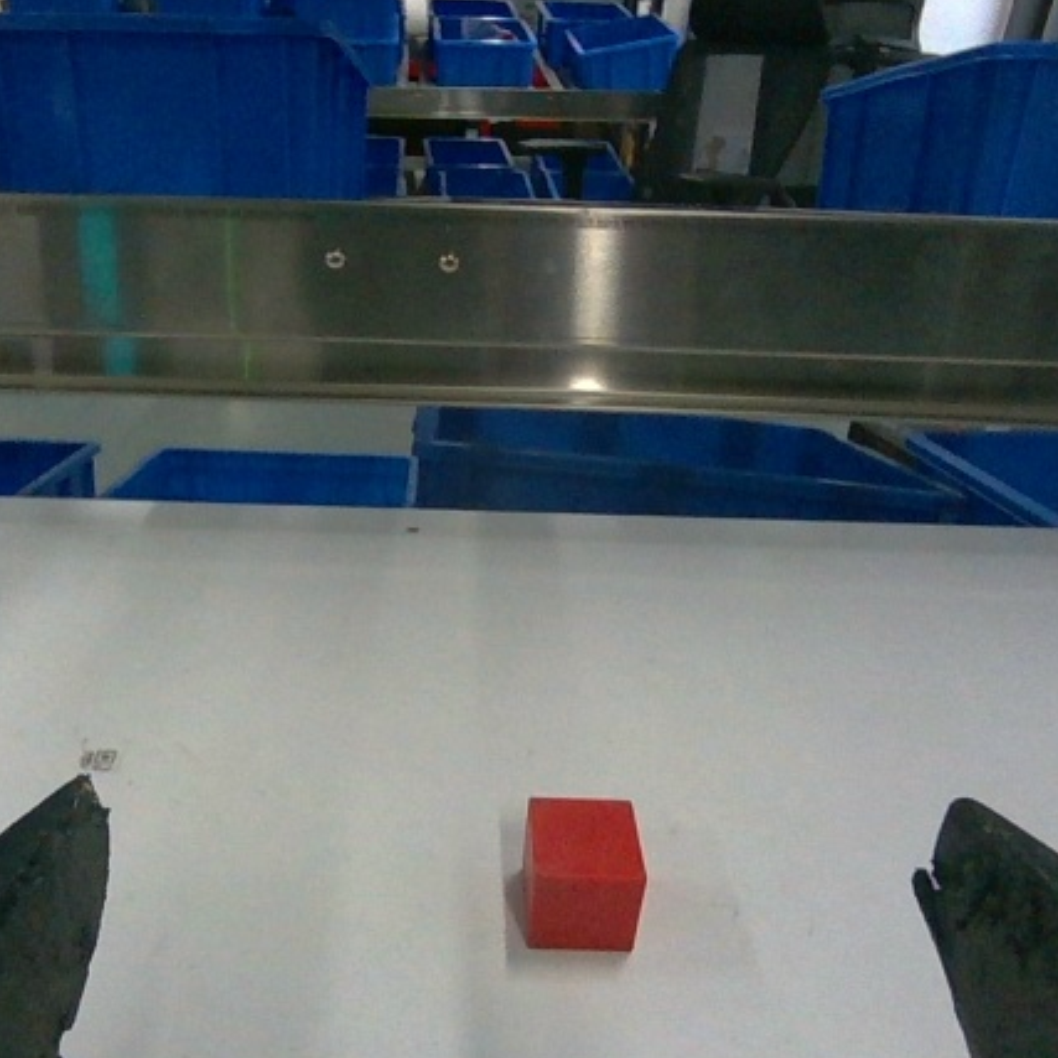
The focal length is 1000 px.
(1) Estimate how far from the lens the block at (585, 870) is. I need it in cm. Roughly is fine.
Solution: 31 cm
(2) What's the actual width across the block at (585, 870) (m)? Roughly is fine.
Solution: 0.04 m
